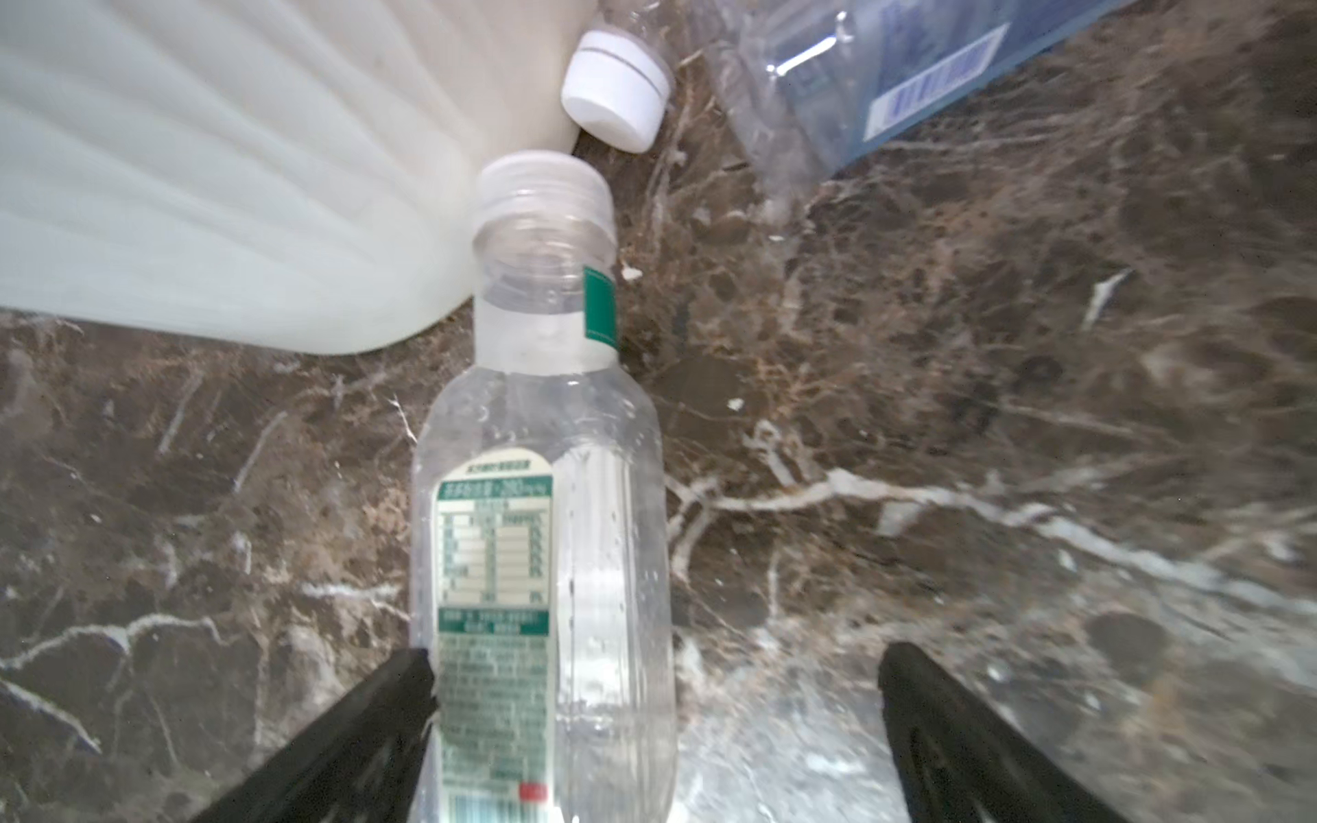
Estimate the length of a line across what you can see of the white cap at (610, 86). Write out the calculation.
True size ≈ 3.1 cm
Edges: (567, 69), (665, 108)
Size in the image = √((665 − 567)² + (108 − 69)²) = 105 px
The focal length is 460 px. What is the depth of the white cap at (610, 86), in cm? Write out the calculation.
Depth = focal length × true size ÷ size in the image = 460 × 3.1 ÷ 105 = 13.6 cm
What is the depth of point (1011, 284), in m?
0.130
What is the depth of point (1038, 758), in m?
0.063
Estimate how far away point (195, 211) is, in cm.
9.7
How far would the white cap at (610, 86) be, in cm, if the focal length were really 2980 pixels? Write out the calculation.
Depth = focal length × true size ÷ size in the image = 2980 × 3.1 ÷ 105 = 88.0 cm
